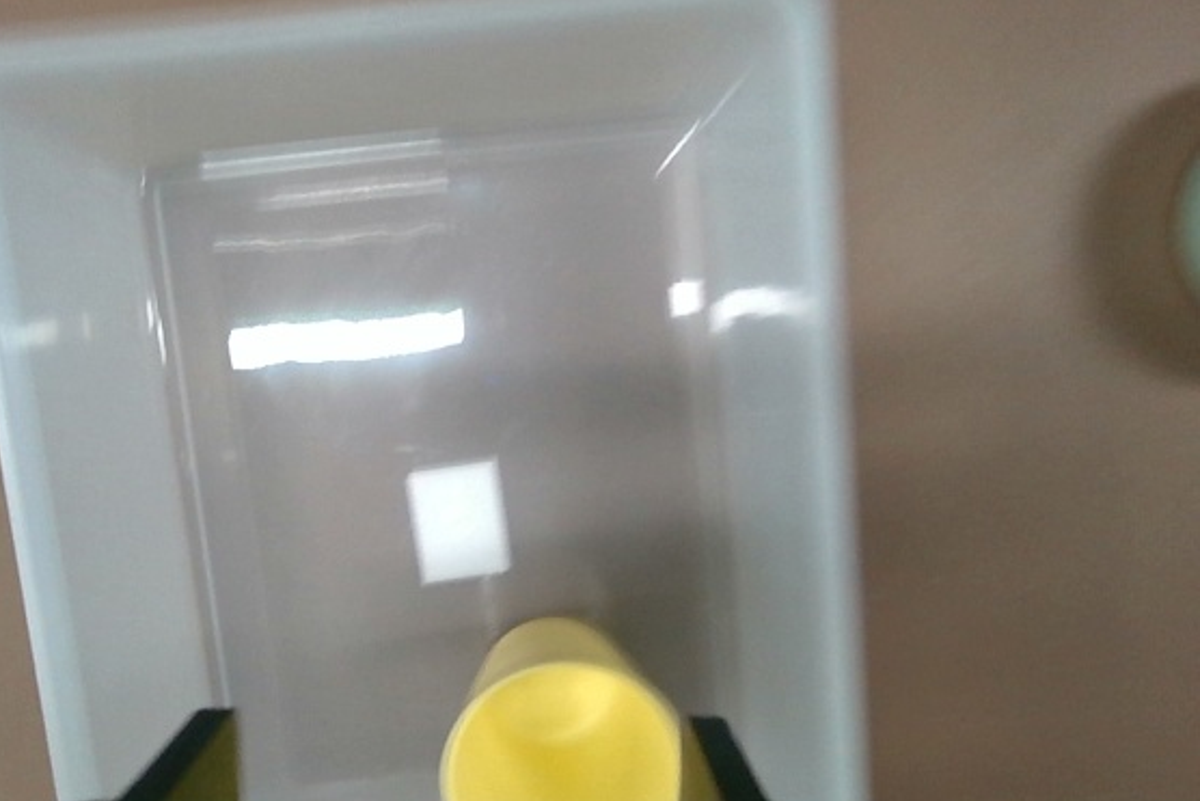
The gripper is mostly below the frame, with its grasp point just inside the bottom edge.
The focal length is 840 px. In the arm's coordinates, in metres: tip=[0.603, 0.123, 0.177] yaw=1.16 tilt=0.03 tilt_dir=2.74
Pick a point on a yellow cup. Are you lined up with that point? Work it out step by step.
Yellow cup: pixel (564, 745)
Going straight down, the gripper lands at: (492, 578)
Gap right in the image: about 0.029 m
Gap up in the image: about -0.068 m
Image right, in the arm's axes = (cos(yaw), sin(yaw)) = (cos(1.16), sin(1.16)) = (0.399, 0.917)
Image up, in the arm's axes = (-sin(yaw), cos(yaw)) = (-0.917, 0.399)
Move = gap right * image right + gap up * image up = 0.029 * (0.399, 0.917) + (-0.068) * (-0.917, 0.399) = (0.074, -0.001) m
New position = tip + move = (0.603, 0.123) + (0.074, -0.001) = (0.677, 0.122) m
Length of the move = sqrt(0.074^2 + (-0.001)^2) = 0.074 m
Lined up (within 0.02 m)? 0.074 >= 0.02, so no
